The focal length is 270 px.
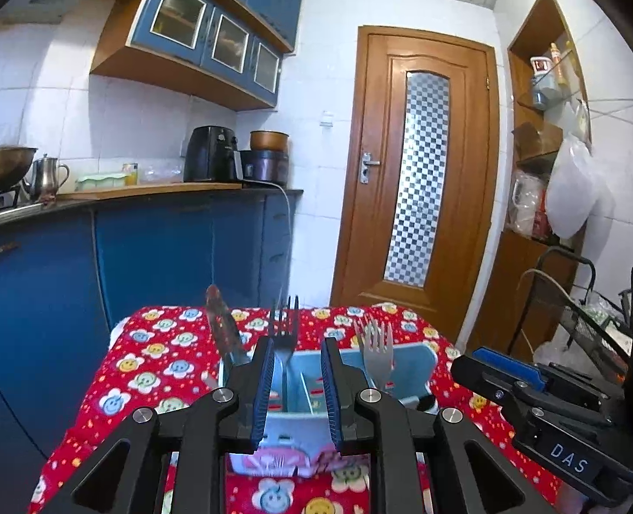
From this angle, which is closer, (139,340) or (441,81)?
(139,340)

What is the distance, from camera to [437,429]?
6.1cm

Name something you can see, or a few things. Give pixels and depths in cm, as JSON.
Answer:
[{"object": "pale blue utensil holder", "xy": [414, 359], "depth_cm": 24.3}, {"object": "wooden door", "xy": [419, 173], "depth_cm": 138.9}, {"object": "spoon", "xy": [222, 324], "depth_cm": 17.9}]

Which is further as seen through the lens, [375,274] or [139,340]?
[375,274]

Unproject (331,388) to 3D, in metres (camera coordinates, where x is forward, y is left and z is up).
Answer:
(0.084, -0.006, -0.045)

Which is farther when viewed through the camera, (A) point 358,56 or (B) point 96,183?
(A) point 358,56

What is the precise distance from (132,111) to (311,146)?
3.386 feet

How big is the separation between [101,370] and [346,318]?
42.9 centimetres

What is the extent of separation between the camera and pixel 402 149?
1385 millimetres

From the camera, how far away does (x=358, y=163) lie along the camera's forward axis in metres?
1.470

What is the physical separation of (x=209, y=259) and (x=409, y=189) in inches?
43.86

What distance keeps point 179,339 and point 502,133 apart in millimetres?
1736

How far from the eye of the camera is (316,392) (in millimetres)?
227

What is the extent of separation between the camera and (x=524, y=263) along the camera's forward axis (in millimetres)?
916

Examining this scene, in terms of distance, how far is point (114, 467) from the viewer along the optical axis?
0.124 feet

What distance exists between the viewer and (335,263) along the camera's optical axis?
1.642 metres

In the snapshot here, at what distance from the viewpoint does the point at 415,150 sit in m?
1.366

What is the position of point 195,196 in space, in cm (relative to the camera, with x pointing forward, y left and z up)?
(79.7, 39.1, 20.2)
